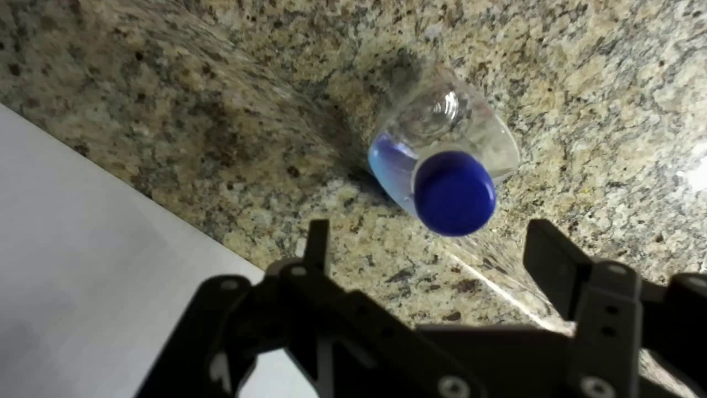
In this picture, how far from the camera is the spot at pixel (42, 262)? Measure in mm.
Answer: 169 mm
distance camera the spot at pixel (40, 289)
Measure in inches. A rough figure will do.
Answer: 6 in
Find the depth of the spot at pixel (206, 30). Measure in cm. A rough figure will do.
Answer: 29 cm
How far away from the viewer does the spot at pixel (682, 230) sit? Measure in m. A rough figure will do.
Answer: 0.33 m
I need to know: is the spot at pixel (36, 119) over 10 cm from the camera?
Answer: yes
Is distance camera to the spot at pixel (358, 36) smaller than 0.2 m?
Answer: no
